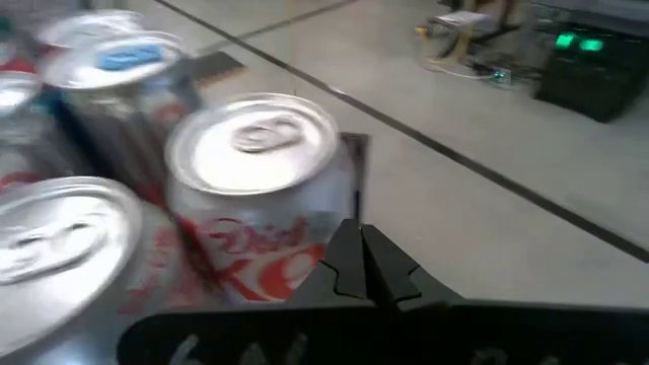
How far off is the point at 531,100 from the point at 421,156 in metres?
0.958

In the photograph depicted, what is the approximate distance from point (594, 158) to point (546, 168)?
0.912ft

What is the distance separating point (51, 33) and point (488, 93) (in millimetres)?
2346

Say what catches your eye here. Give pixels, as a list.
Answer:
- silver diet-cola can (258, 193)

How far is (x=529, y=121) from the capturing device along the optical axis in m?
1.900

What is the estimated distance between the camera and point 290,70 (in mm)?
2513

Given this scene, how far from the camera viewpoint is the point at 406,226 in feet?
4.575

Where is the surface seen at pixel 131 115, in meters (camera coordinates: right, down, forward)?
(-0.072, -0.025, 0.119)

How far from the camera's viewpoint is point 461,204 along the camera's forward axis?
1469mm

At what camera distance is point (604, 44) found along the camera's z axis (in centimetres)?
172.9

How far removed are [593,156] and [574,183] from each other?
26.5cm

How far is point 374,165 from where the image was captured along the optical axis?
1673mm

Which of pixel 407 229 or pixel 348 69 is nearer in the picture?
pixel 407 229

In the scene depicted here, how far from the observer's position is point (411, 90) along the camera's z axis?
219.5 cm

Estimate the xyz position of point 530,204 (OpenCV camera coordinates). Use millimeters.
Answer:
(900, 90, 1453)

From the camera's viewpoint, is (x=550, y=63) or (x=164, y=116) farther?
(x=550, y=63)

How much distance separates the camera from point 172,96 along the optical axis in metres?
0.128

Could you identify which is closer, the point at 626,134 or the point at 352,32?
the point at 626,134
